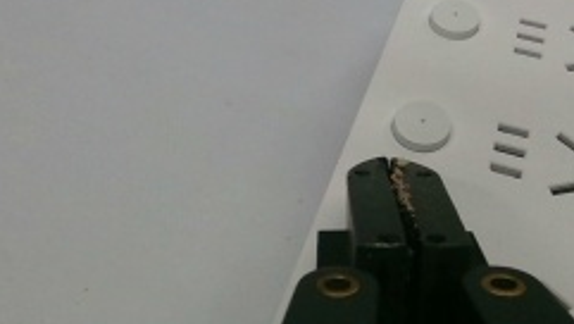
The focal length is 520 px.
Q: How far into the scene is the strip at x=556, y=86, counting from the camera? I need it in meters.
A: 0.132 meters
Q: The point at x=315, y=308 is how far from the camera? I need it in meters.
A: 0.067 meters
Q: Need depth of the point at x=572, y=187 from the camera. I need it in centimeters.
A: 11.5 centimeters
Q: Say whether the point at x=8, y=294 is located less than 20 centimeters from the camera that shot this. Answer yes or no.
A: yes
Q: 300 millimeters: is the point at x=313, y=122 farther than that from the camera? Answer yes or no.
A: no
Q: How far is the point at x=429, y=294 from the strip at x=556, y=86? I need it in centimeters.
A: 8.6 centimeters
